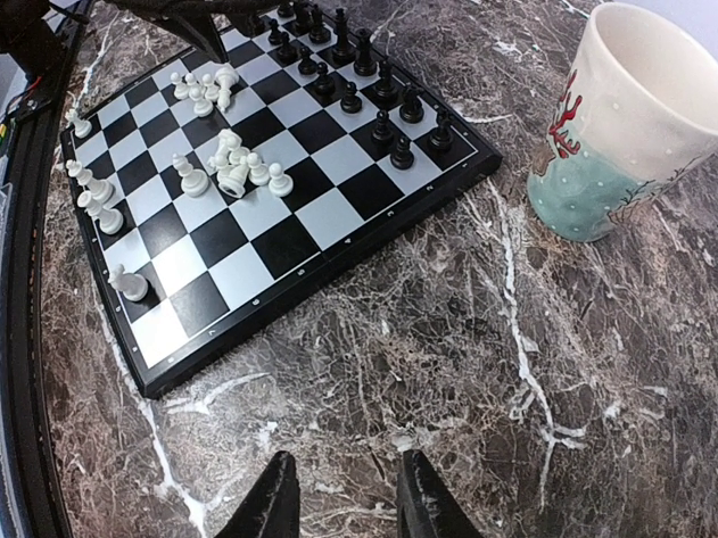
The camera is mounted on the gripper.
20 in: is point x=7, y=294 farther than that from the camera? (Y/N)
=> N
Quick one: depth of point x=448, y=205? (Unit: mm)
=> 257 mm
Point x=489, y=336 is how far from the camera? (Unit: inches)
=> 8.9 in
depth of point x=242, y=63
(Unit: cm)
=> 29.6 cm
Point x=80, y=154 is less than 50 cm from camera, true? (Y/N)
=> Y
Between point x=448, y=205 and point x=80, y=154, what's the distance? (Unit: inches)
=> 12.3 in
